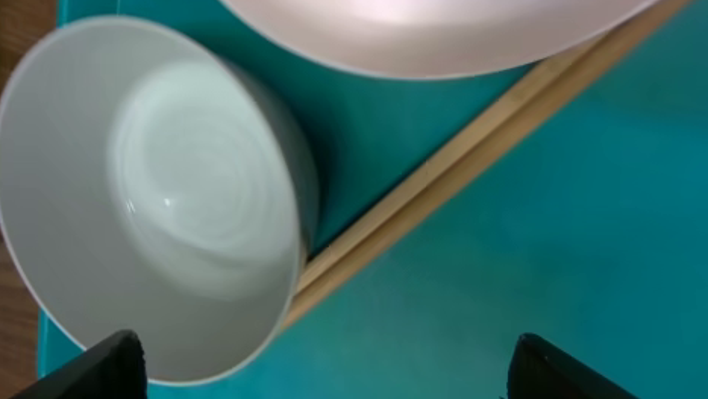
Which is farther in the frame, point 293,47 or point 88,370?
point 293,47

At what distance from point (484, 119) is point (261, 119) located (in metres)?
0.071

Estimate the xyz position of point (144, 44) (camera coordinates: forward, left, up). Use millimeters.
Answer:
(158, 70, 52)

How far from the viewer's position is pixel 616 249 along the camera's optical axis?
161 mm

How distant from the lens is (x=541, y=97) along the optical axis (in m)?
0.152

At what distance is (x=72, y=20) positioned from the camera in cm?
18.1

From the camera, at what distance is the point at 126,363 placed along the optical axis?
0.087m

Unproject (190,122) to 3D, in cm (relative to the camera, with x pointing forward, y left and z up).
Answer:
(18.2, 6.2, 2.9)

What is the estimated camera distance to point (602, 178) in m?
0.156

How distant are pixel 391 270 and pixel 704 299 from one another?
97mm

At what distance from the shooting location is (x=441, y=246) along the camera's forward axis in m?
0.177

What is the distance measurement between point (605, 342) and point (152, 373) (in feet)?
0.498

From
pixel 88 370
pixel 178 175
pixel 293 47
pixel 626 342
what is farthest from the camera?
pixel 178 175

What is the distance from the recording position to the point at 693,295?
0.519 ft

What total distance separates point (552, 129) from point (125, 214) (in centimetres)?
16.3

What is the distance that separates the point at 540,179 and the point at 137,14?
6.35 inches

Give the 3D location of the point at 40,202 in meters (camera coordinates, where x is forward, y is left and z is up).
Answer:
(0.176, 0.117, -0.001)

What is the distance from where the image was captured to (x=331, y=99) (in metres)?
0.173

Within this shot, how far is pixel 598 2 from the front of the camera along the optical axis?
12.7 cm

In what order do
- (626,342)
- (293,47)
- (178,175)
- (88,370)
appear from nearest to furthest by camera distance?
(88,370) → (293,47) → (626,342) → (178,175)

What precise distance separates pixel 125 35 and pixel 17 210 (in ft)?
0.255

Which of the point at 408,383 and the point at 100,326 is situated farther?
the point at 408,383
